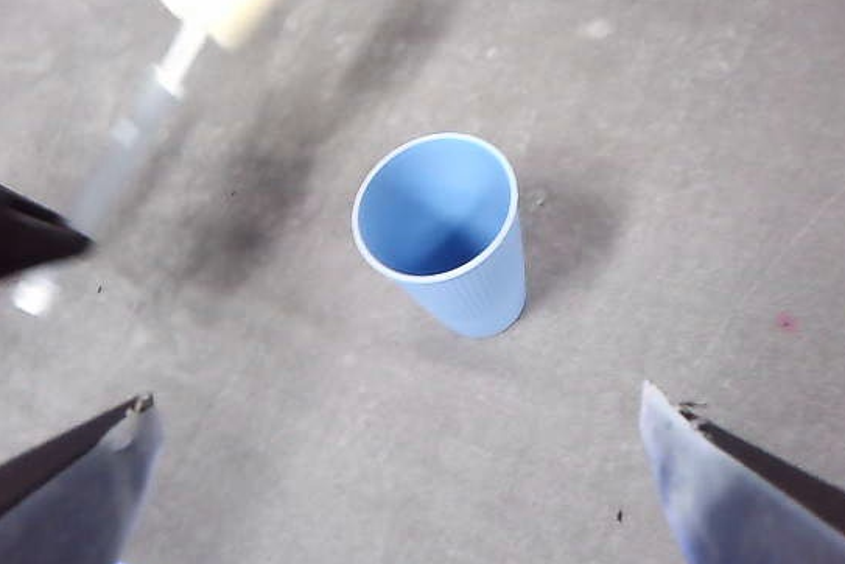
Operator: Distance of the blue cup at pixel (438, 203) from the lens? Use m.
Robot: 0.393m
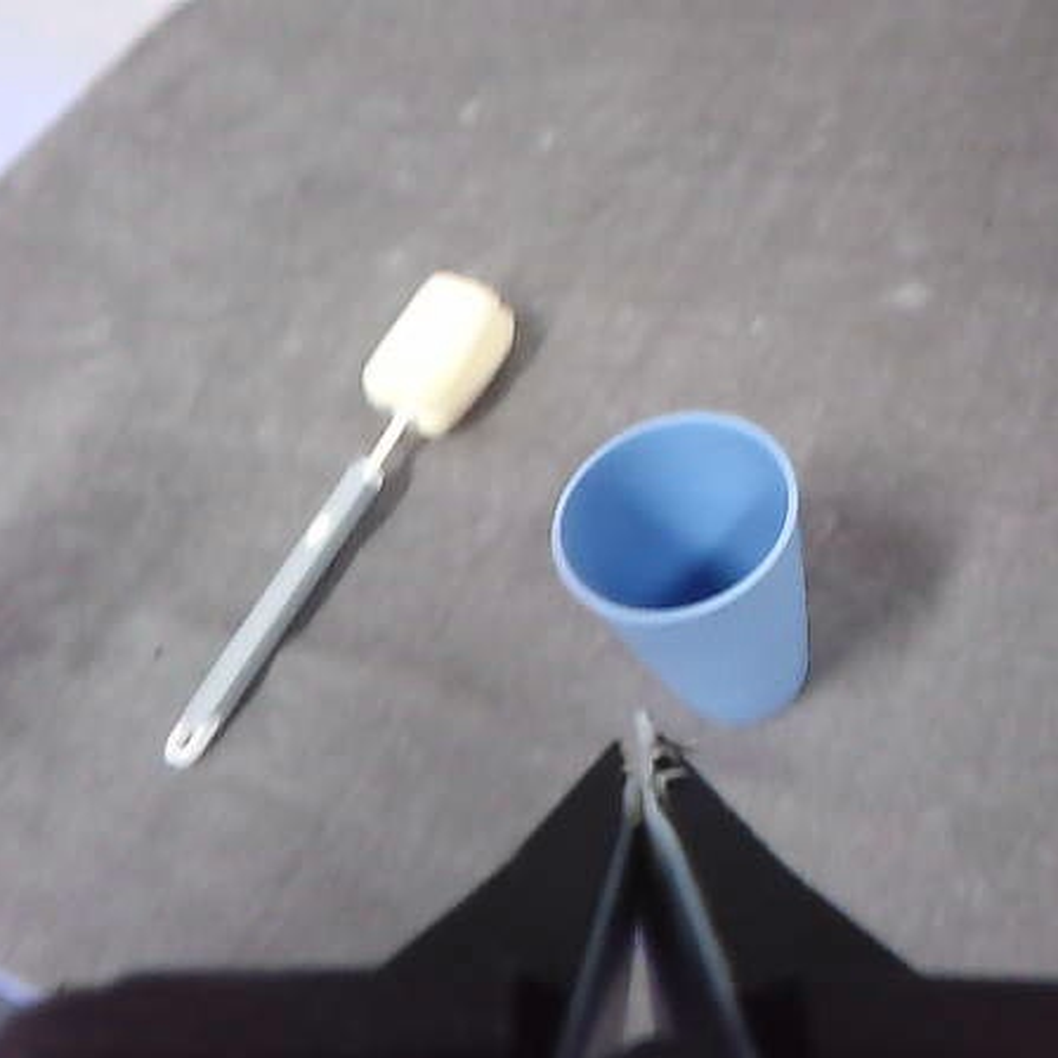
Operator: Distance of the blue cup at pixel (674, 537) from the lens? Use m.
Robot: 0.408m
